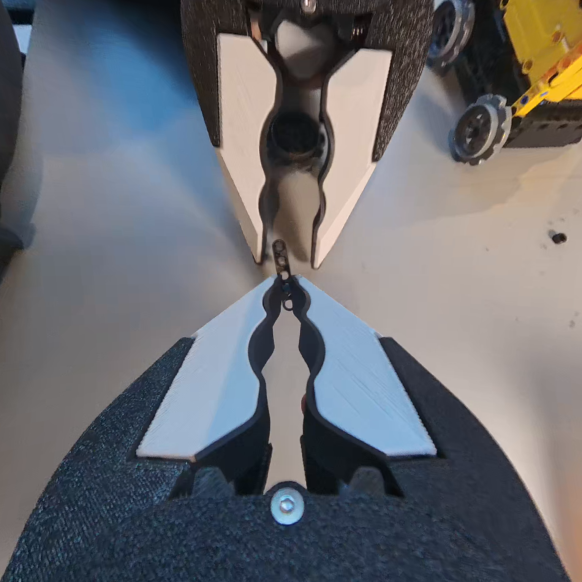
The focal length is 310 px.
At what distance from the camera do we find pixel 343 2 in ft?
0.383

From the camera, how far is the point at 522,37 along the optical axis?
194 millimetres

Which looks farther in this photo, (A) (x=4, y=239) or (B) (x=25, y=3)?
(B) (x=25, y=3)

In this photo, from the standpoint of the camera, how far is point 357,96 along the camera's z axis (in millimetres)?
134

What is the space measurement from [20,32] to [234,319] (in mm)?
302

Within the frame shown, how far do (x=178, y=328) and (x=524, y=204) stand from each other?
0.247 meters

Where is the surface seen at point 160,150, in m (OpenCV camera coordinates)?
(-0.084, -0.088, 0.202)

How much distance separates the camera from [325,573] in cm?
4.2

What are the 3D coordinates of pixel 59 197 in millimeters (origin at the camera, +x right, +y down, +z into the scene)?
(-139, -55, 187)

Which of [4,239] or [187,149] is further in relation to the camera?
[187,149]

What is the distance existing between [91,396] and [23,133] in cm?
16.7

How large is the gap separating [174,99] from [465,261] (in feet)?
0.726

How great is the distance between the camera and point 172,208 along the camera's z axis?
0.634 feet

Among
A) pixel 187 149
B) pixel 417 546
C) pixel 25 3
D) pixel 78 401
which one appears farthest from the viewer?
pixel 25 3

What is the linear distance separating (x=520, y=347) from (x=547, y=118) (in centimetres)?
14.8

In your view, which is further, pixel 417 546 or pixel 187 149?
pixel 187 149

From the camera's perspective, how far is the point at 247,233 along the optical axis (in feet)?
0.562

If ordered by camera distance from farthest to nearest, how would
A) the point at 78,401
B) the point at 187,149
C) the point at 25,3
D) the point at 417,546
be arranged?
1. the point at 25,3
2. the point at 187,149
3. the point at 78,401
4. the point at 417,546

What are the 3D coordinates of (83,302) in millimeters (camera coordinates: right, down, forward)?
(-118, 8, 174)

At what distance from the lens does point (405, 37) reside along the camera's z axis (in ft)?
0.407

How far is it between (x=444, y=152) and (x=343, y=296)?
13.2cm

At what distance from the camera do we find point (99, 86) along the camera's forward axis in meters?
0.208

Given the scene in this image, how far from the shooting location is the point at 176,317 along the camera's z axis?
0.177m
